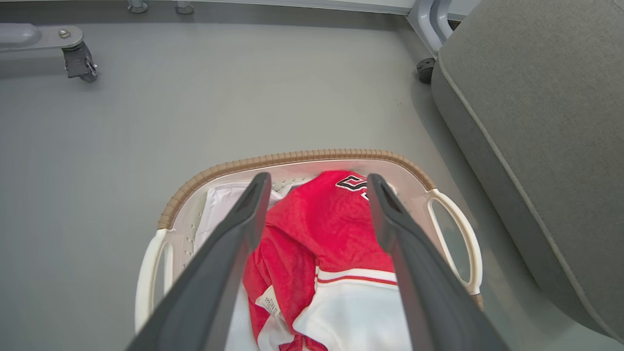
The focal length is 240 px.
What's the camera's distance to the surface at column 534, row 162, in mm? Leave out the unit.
344
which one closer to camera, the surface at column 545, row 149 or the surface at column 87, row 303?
surface at column 87, row 303
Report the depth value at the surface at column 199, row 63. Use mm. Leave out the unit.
466
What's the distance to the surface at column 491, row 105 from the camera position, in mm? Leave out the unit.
387
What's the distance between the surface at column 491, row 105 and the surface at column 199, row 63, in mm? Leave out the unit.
533
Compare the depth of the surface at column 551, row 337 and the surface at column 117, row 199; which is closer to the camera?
surface at column 117, row 199
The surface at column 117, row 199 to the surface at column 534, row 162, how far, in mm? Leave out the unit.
608
